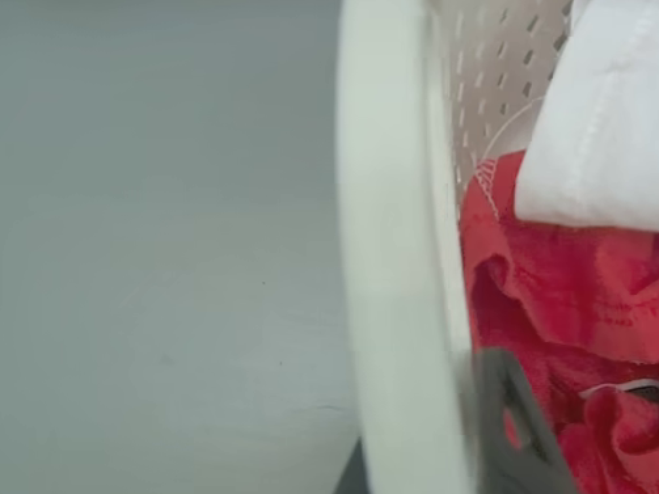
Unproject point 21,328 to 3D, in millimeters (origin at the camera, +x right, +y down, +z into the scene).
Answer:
(-117, 32, 266)

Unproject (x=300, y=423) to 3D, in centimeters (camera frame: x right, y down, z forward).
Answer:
(-1.1, 6.7, 24.1)

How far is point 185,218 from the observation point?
270 mm

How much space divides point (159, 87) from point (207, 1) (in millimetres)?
40

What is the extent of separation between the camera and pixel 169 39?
285 millimetres

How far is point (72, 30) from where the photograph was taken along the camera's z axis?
0.290 m

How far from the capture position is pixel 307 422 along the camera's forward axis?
24.1cm

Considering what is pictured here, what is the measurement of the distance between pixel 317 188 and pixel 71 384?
0.120 meters

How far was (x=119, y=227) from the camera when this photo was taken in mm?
273

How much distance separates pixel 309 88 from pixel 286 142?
2.4cm

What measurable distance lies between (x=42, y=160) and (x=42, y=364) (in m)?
0.081

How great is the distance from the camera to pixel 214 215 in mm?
268

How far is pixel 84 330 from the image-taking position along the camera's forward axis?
26.4 cm

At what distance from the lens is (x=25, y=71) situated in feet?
0.946

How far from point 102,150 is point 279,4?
0.301 feet

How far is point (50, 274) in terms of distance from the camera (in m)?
0.271

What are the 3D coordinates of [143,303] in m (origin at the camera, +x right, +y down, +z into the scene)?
(-0.071, 0.023, 0.264)

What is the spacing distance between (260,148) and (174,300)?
6.9cm
